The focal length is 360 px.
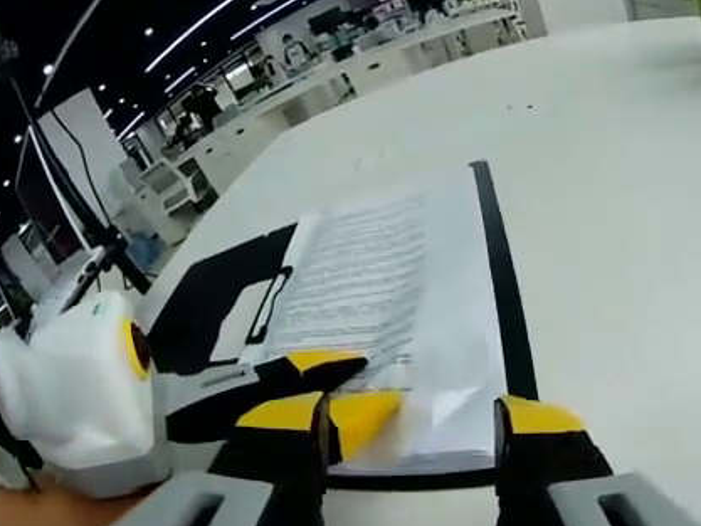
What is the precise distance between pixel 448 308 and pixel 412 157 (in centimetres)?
29.3

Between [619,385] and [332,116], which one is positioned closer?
[619,385]

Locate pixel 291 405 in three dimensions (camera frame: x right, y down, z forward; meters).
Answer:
(-0.019, 0.043, 0.100)

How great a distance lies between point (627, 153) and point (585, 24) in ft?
8.60

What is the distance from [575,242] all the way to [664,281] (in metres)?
0.07

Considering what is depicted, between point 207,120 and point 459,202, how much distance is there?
15.899 ft

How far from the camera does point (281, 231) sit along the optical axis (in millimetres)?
476

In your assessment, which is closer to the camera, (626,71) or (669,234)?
(669,234)

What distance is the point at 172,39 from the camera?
422.6 centimetres

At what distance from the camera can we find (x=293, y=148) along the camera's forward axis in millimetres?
854

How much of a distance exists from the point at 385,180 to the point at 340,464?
34.5 centimetres

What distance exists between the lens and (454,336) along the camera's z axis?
0.645ft

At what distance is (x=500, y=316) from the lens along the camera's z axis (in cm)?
20.4

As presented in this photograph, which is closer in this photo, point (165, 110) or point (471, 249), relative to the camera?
point (471, 249)

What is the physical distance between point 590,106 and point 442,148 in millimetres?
208

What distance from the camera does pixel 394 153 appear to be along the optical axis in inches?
19.59

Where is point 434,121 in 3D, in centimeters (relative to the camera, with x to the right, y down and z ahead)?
(13.0, -22.7, 52.6)

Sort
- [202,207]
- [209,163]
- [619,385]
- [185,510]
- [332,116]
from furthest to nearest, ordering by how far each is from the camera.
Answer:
[202,207] → [209,163] → [332,116] → [619,385] → [185,510]

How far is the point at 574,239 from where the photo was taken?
0.711 feet

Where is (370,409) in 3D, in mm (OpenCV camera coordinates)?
(8, 75, 171)

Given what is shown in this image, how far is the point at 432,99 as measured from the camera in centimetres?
63.2

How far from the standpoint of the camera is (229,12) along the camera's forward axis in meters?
4.63

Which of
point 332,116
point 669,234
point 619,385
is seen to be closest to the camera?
point 619,385
